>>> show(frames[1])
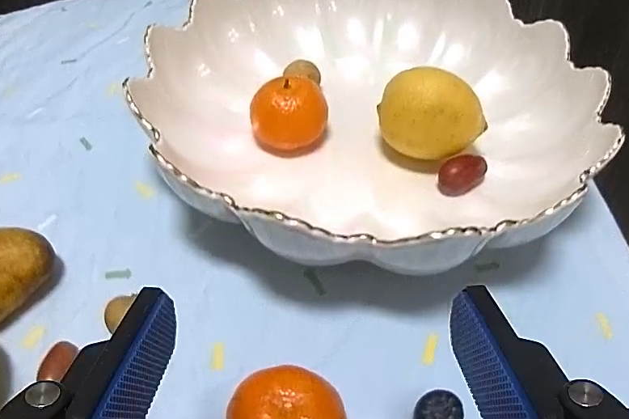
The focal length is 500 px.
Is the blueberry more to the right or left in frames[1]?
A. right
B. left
A. right
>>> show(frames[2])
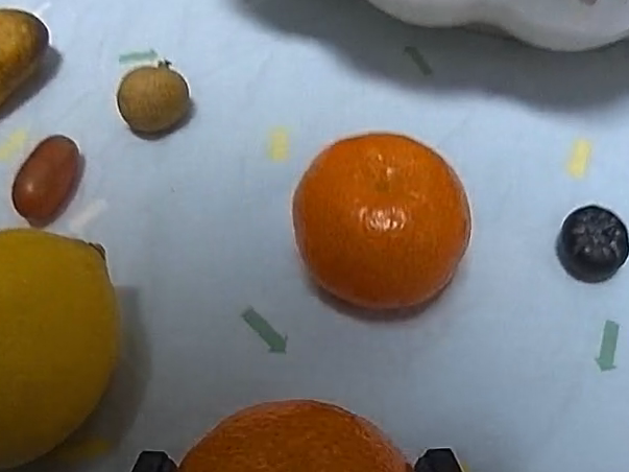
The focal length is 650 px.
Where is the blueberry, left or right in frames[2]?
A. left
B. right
B. right
